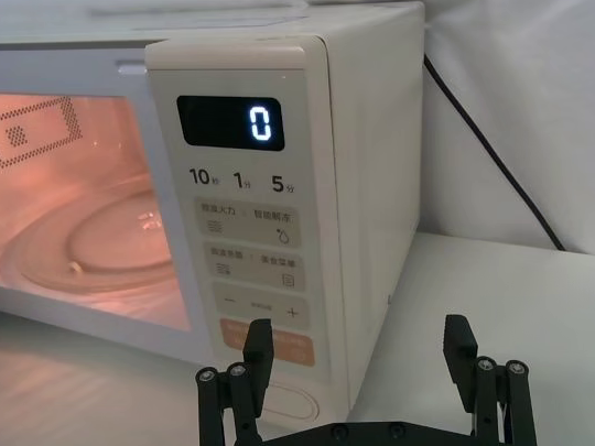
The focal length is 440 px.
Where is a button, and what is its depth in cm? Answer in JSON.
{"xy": [300, 402], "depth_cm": 26.1}
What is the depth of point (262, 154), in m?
0.195
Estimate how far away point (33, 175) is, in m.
0.492
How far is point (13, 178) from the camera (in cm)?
47.4
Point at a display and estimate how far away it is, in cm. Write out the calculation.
Position in the image: (229, 123)
Endpoints: (230, 148), (231, 97)
Size in pixels = sqrt((231 - 230)^2 + (148 - 97)^2) = 51 px
Actual size: about 2.3 cm
Depth = focal length * actual size / size in pixels = 440 * 2.3 / 51 = 19.8 cm
